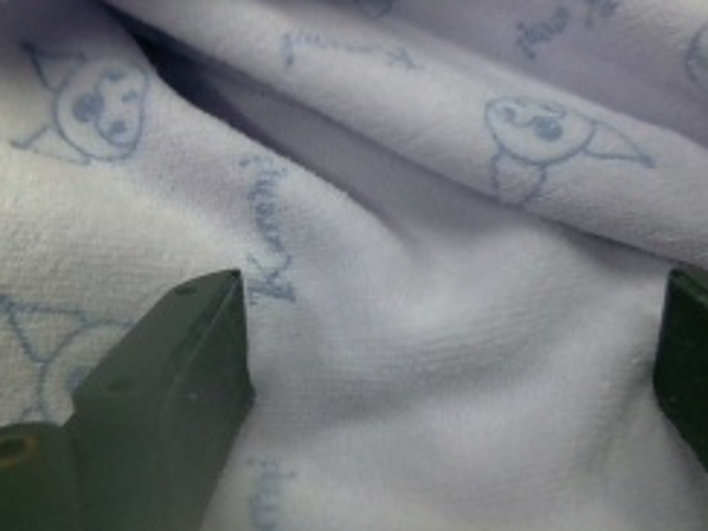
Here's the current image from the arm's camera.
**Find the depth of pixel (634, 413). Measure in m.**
0.101 m

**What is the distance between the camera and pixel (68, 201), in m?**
0.101 m

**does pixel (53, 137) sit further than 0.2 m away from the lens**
No

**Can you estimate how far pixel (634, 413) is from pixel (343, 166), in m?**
0.072 m

